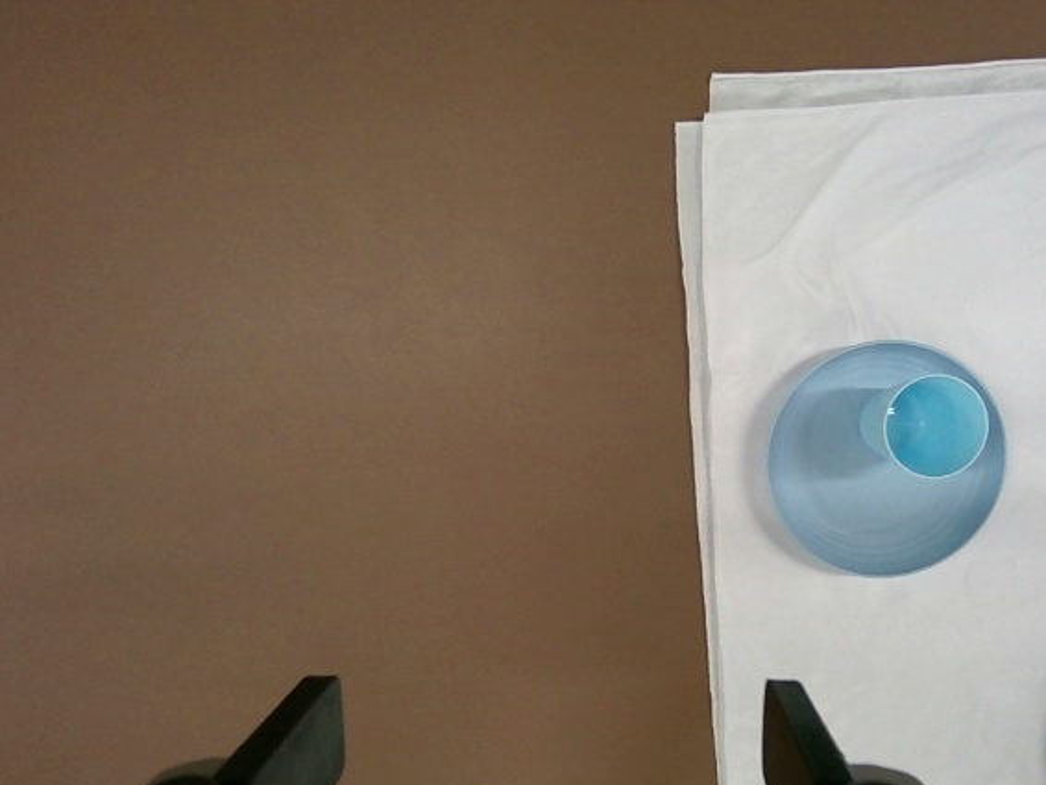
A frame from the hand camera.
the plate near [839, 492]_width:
7.7 inches
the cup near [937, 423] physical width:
3.8 inches
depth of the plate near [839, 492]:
24.0 inches
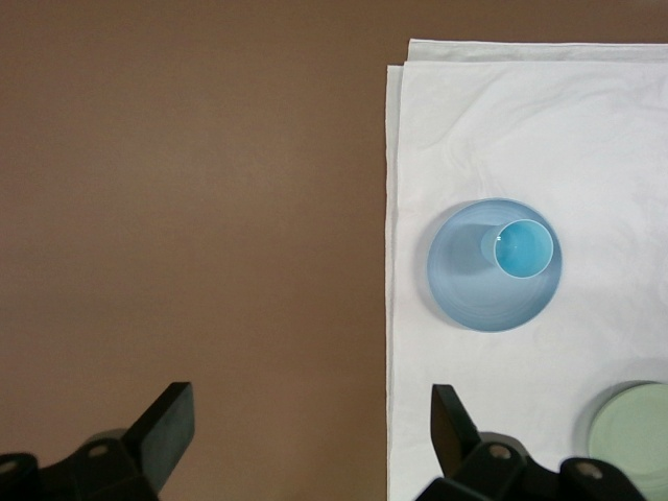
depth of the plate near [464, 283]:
23.9 inches
